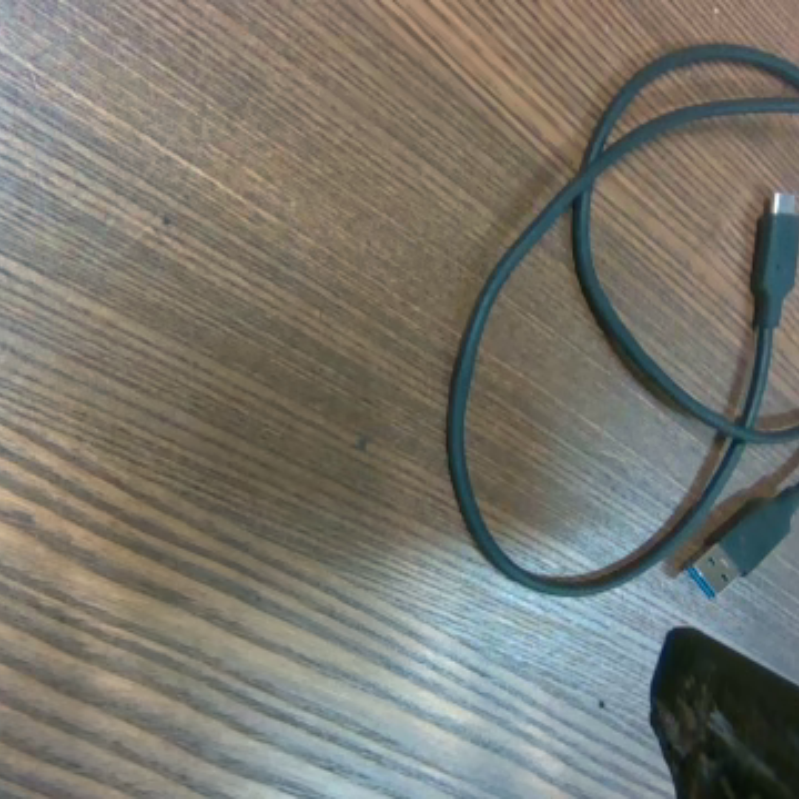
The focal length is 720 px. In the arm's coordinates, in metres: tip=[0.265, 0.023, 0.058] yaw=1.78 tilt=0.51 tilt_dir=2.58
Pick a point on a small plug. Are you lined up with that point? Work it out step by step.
Small plug: pixel (780, 223)
Where the gripper would land: (198, 519)
Offset right in the picture: about 0.178 m
Offset up in the picture: about 0.078 m
Picture right, in the arm's axes = (cos(yaw), sin(yaw)) = (cos(1.78), sin(1.78)) = (-0.208, 0.978)
Picture up, in the arm's axes = (-sin(yaw), cos(yaw)) = (-0.978, -0.208)
Move = offset right * picture right + offset up * picture up = 0.178 * (-0.208, 0.978) + 0.078 * (-0.978, -0.208) = (-0.113, 0.158) m
New position = tip + move = (0.265, 0.023) + (-0.113, 0.158) = (0.152, 0.181) m
Distance to move = sqrt((-0.113)^2 + 0.158^2) = 0.194 m
Lined up (within 0.02 m)? 0.194 >= 0.02, so no
